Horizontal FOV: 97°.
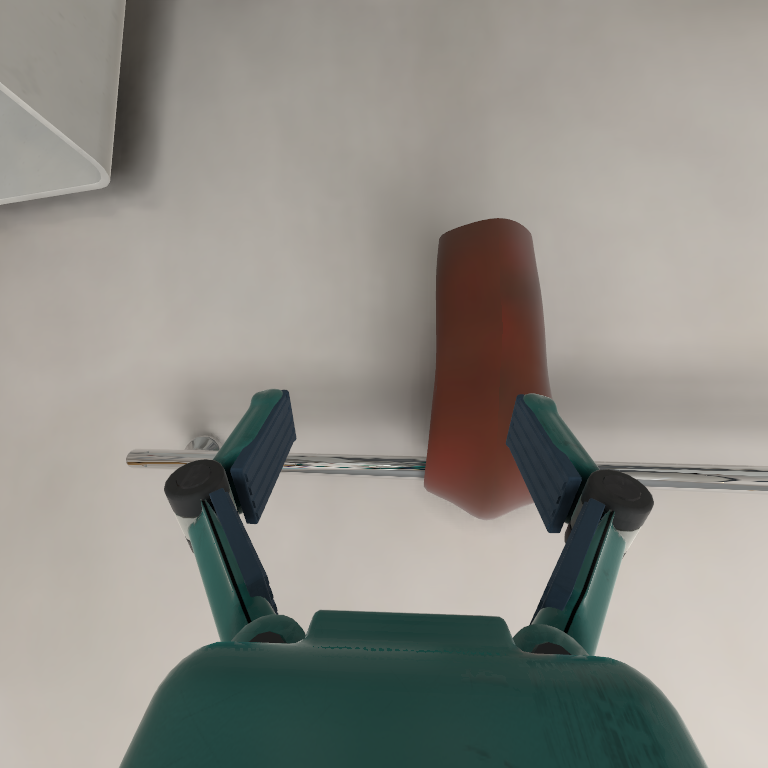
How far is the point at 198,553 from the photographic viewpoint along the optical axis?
8.3 centimetres

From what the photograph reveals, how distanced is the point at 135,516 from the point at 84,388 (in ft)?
0.58

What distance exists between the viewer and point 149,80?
510 millimetres

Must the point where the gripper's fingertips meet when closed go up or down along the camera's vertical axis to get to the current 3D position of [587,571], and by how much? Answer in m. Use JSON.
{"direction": "down", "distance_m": 0.024}

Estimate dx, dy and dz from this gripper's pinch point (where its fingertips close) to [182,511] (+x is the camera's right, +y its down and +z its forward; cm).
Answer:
(-5.9, 1.8, -4.7)

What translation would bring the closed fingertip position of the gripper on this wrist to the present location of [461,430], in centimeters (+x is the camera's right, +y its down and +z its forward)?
(4.3, 1.5, 8.3)

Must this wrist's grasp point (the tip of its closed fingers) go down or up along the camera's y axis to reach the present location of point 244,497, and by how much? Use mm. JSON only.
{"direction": "down", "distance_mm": 19}

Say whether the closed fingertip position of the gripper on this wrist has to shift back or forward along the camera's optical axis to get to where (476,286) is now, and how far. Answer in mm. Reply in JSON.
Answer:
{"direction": "forward", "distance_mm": 84}

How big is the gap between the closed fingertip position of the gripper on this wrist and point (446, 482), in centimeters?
11.6

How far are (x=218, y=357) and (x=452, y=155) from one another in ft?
1.14

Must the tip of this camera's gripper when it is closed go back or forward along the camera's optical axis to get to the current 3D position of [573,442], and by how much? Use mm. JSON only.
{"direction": "back", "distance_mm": 29}

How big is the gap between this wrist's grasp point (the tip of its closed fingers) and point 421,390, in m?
0.20

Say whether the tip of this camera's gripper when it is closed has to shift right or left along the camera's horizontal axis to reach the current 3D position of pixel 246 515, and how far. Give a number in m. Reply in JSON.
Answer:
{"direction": "left", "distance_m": 0.049}

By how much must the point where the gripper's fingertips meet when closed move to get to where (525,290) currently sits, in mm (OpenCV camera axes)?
(83, -74, 80)

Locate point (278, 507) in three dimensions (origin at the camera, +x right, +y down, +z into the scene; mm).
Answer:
(-105, 123, 339)

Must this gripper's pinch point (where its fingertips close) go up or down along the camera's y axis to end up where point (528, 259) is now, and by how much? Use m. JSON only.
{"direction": "up", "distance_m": 0.097}

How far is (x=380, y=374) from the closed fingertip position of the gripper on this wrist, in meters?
0.21

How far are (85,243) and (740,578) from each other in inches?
31.10

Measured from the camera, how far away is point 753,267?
296 millimetres

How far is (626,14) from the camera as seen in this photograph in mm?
371
